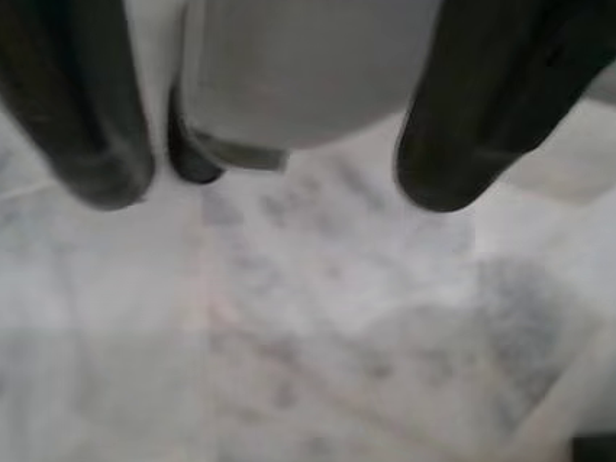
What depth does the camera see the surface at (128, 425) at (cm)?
about 59.4 centimetres
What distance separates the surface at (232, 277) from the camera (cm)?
about 61.1 centimetres
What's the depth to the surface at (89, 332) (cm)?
about 58.1 centimetres
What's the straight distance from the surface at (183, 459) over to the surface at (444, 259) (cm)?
about 36.3 centimetres
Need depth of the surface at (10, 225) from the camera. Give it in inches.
about 22.0 inches
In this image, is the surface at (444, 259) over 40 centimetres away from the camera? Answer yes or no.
yes
